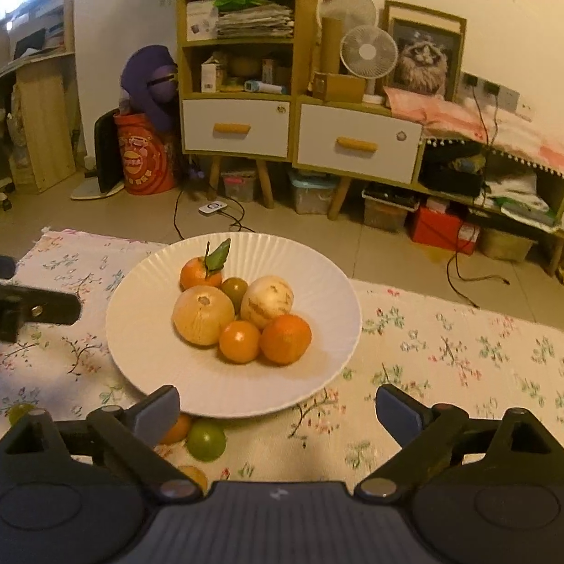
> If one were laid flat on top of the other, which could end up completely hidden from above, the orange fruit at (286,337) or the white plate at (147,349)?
The orange fruit
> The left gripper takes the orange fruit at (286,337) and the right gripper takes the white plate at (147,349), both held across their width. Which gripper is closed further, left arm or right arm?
Left arm
